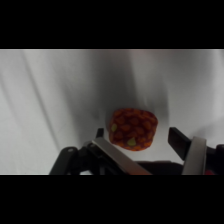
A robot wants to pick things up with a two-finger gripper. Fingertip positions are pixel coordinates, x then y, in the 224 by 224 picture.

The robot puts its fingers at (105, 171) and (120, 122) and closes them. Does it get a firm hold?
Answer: No

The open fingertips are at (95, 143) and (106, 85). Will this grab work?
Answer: No

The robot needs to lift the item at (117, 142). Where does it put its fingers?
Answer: [[106, 139], [159, 109]]

